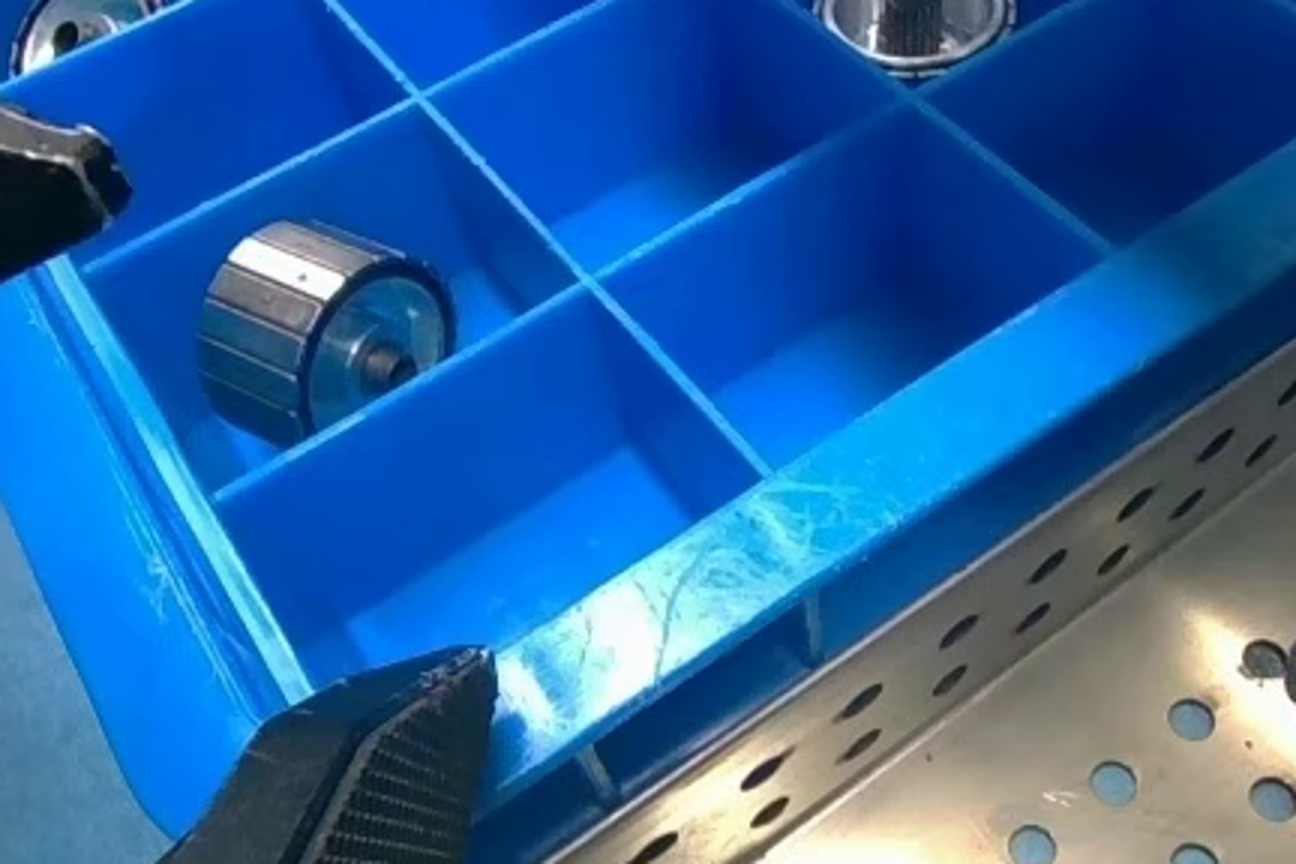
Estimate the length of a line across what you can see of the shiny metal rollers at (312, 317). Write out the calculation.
Real size: about 3.6 cm
Edge pixels: (201, 381), (412, 260)
Apparent size = sqrt((412 - 201)^2 + (381 - 260)^2) = 243 px
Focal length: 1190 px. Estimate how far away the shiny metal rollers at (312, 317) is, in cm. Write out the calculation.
Depth = focal length * real size / apparent size = 1190 * 3.6 / 243 = 17.6 cm
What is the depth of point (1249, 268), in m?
0.133
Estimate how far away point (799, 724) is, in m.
0.136
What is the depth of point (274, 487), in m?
0.152
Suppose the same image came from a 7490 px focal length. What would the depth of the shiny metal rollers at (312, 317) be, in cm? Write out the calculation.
Depth = focal length * real size / apparent size = 7490 * 3.6 / 243 = 111.0 cm
